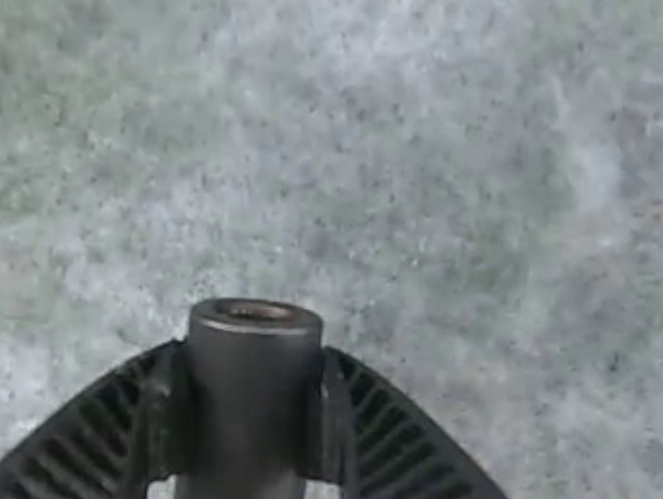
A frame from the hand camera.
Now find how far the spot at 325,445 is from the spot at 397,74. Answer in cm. 6.2 cm
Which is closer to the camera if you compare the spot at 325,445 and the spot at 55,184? the spot at 325,445
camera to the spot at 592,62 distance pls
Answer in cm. Depth: 14.4 cm.
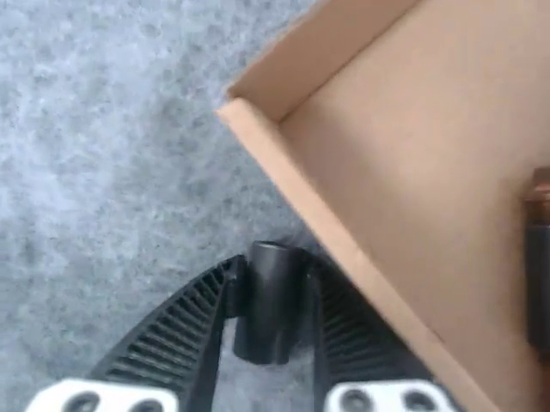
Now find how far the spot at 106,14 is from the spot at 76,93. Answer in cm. 3.1 cm
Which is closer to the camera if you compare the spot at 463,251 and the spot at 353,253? the spot at 353,253
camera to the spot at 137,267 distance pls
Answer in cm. Depth: 13.1 cm.
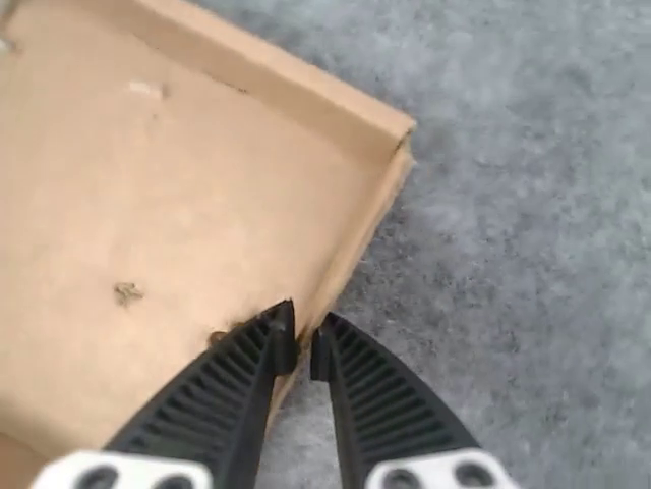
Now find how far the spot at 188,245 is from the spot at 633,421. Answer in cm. 17.9 cm
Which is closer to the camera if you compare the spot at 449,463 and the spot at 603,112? the spot at 449,463
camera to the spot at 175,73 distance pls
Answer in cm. Depth: 18.3 cm.
